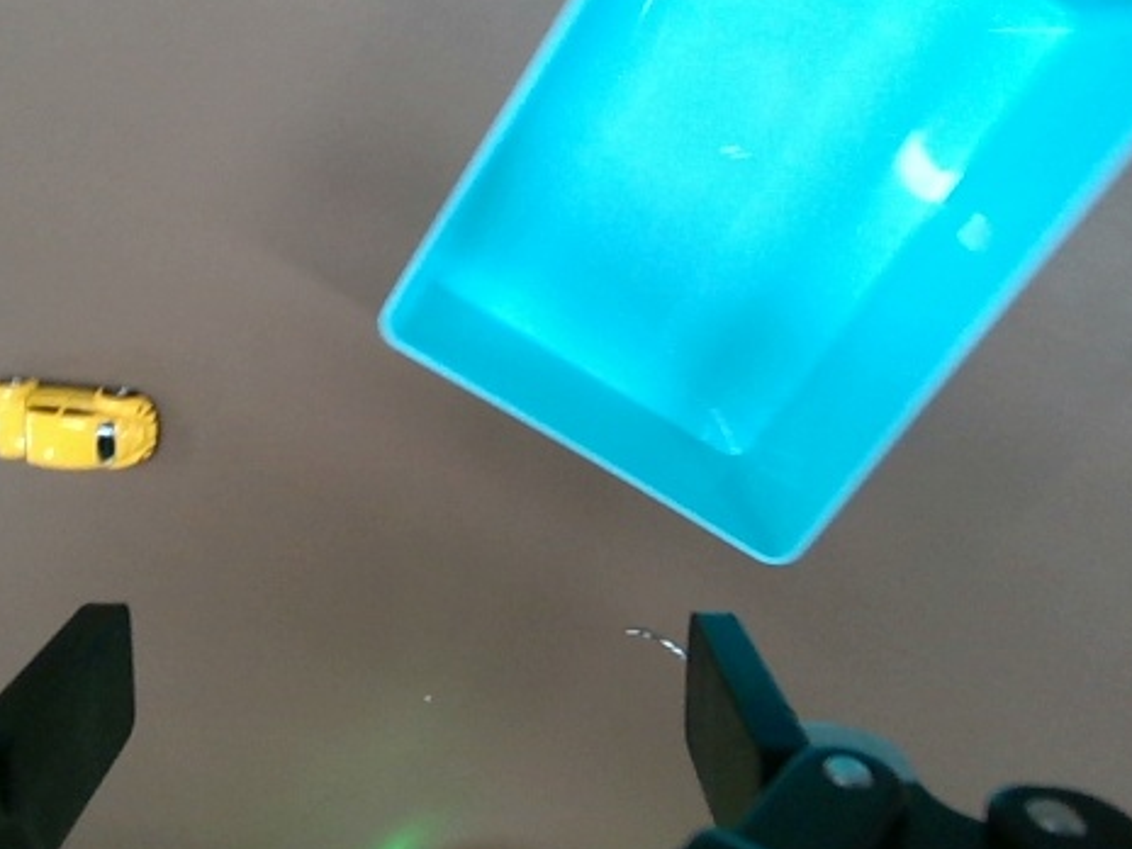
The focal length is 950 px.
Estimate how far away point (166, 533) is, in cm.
61.0
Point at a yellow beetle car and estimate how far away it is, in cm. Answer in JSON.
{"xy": [54, 426], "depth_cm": 55.6}
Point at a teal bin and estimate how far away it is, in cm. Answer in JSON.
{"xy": [860, 49], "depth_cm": 49.7}
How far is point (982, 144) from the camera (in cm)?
50.3
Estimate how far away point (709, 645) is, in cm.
13.8
